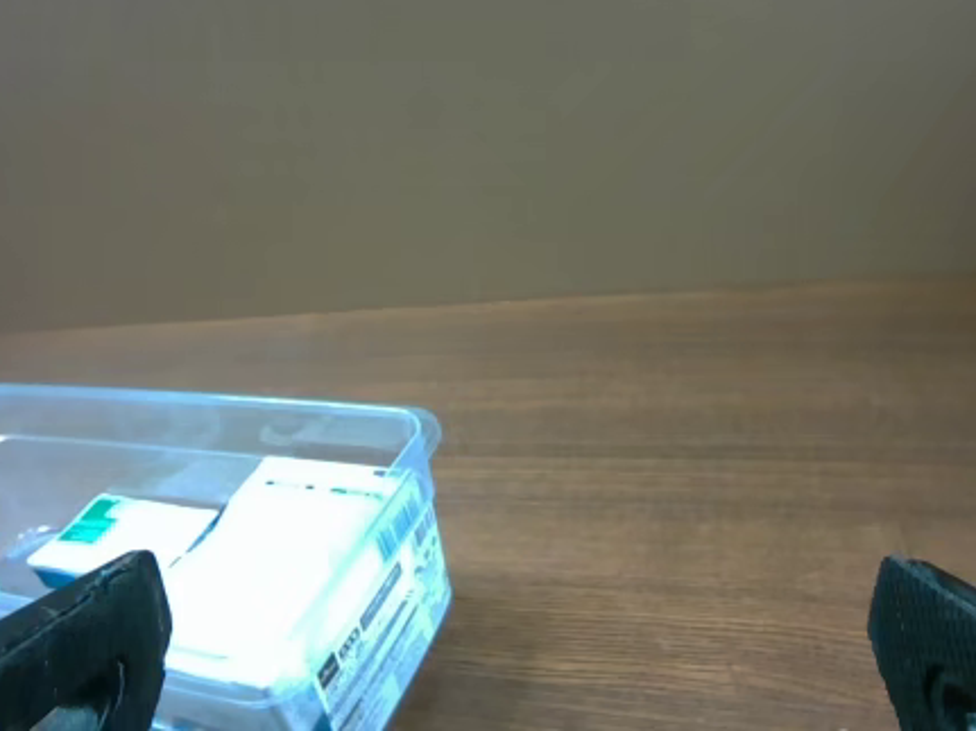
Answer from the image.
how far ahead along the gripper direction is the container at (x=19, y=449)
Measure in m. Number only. 0.271
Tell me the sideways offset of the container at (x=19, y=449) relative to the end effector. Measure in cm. left by 29.7
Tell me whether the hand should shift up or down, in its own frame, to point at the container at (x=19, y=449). down
